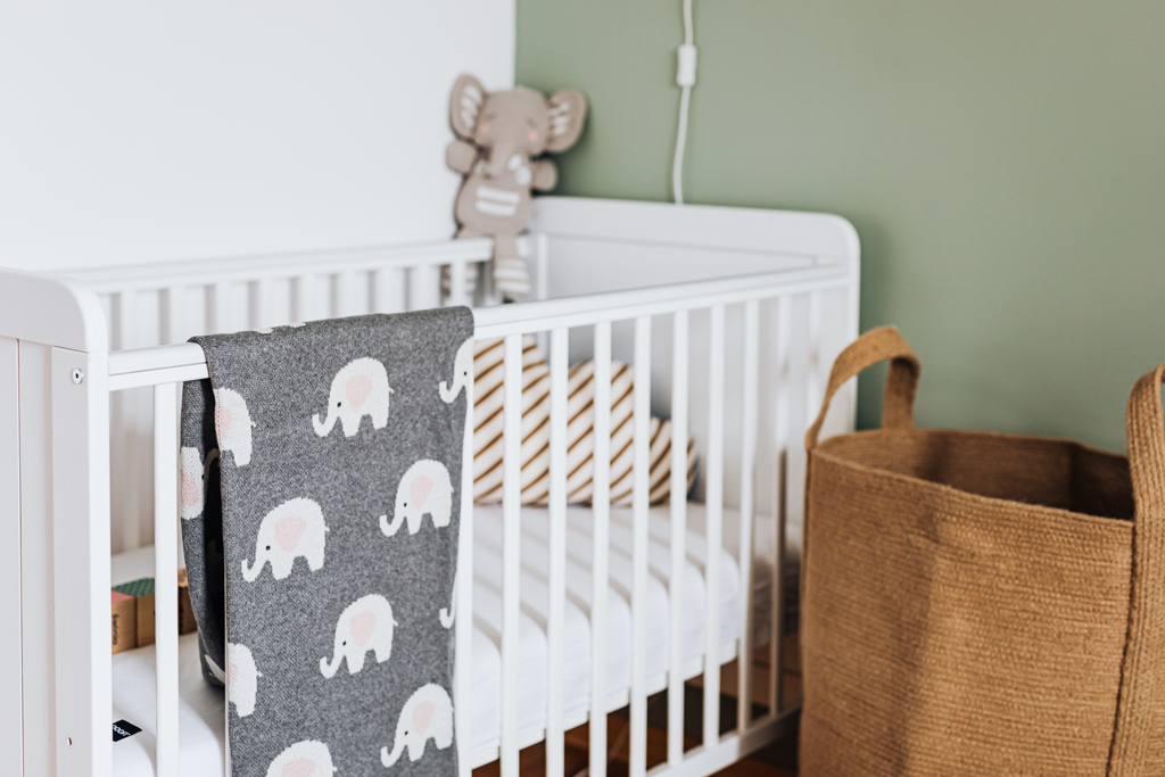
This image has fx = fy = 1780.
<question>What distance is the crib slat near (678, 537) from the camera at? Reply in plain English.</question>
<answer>2.20 m from the camera.</answer>
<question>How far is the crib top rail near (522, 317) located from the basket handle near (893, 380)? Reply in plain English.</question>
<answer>About 0.60 m, straight-line.</answer>
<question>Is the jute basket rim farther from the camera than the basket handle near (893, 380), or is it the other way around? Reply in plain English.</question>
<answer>The farther one is the basket handle.</answer>
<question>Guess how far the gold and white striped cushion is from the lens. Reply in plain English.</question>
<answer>Roughly 2.45 m from the viewpoint.</answer>
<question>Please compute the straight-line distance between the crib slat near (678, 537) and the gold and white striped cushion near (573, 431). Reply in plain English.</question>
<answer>I'd say 0.31 m.</answer>
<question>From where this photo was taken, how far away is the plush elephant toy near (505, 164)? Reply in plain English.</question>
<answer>Its depth is about 2.71 m.</answer>
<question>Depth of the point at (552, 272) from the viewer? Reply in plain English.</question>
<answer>It's about 2.80 m away.</answer>
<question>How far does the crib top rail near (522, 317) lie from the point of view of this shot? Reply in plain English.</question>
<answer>Looks like 1.96 m.</answer>
